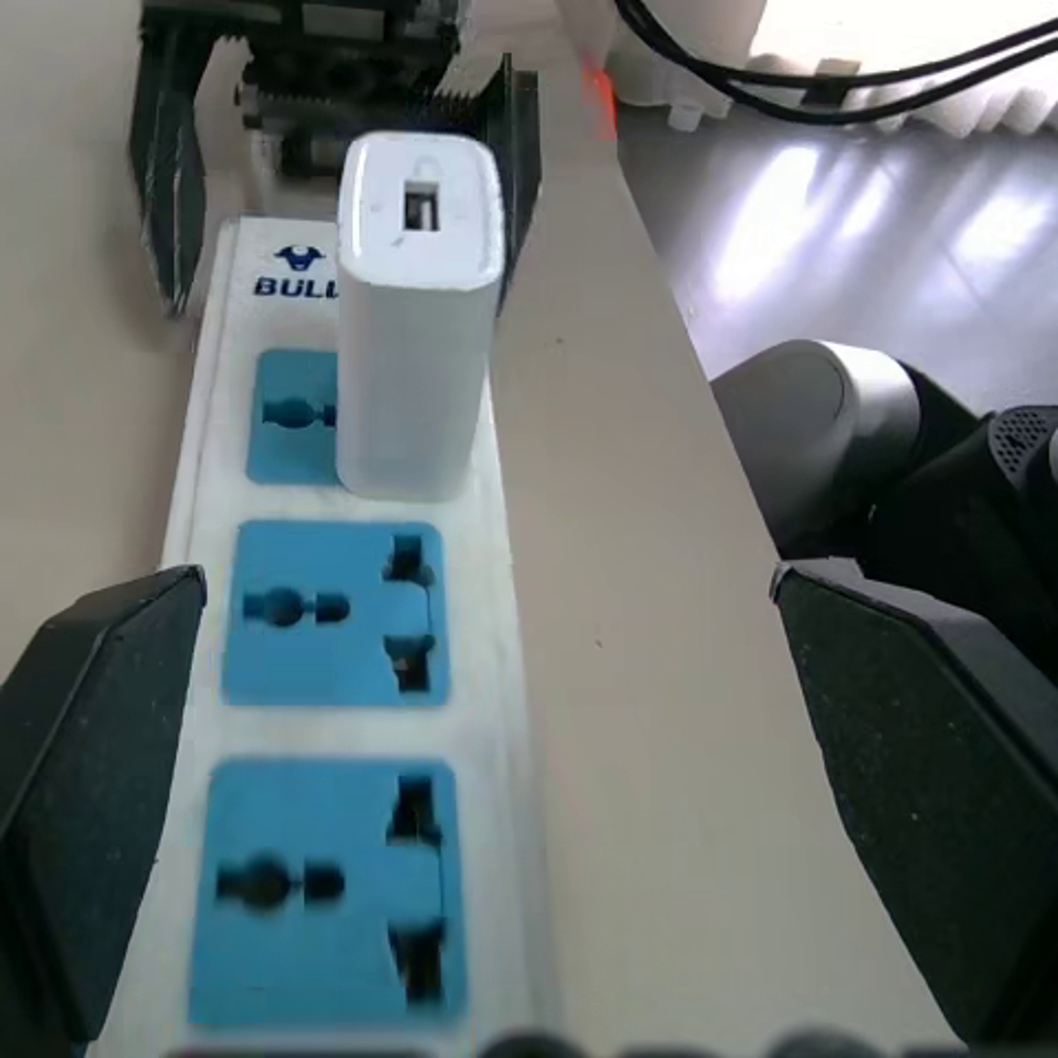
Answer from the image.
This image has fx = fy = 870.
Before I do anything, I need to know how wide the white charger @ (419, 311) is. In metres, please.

0.023 m.

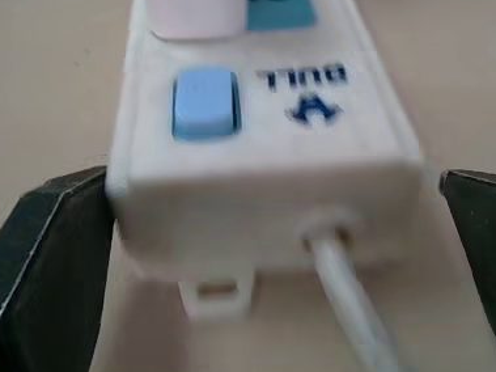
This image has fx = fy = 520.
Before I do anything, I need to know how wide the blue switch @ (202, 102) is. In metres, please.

0.012 m.

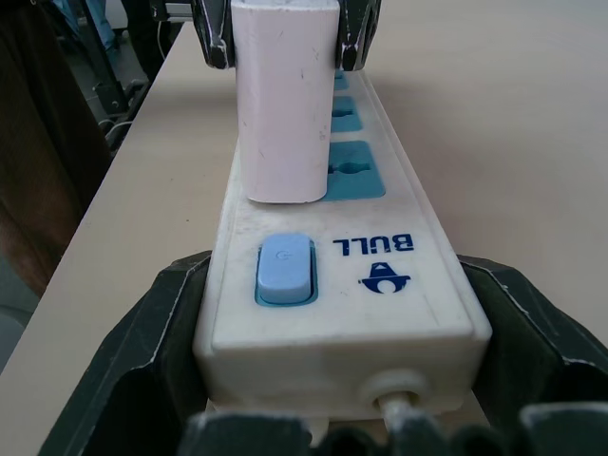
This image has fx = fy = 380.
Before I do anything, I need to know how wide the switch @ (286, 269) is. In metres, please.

0.011 m.

